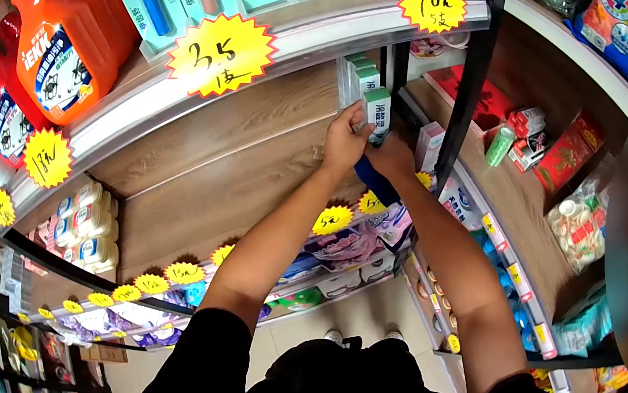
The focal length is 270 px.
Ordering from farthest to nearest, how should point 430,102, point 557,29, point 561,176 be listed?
point 430,102 > point 561,176 > point 557,29

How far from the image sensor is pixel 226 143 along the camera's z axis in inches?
27.63

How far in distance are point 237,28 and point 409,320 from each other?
1.59 m

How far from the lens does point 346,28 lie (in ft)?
0.74

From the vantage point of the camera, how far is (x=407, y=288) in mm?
1434

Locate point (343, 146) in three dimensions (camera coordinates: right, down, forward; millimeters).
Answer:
(51, -87, 461)

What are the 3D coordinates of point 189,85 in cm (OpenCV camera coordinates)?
(-11.8, -10.1, 21.9)

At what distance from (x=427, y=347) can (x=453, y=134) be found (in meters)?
1.29

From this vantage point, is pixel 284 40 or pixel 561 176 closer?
pixel 284 40

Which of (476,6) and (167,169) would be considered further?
(167,169)

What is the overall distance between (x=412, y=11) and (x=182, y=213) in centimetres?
66.9

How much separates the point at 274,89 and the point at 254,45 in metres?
0.43

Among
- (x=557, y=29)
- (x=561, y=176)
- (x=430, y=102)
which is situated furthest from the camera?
(x=430, y=102)

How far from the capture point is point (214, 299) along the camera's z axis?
315mm

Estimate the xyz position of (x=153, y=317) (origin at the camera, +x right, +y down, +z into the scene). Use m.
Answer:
(-0.592, 0.456, 0.798)

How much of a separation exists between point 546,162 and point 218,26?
2.442ft

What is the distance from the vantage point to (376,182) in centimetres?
51.6

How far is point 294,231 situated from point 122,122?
0.916 feet

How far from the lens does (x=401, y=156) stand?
48.4 cm

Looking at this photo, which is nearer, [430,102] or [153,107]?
[153,107]

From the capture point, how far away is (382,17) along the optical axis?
0.23 metres

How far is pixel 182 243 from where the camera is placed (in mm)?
612

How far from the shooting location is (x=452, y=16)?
23.4cm
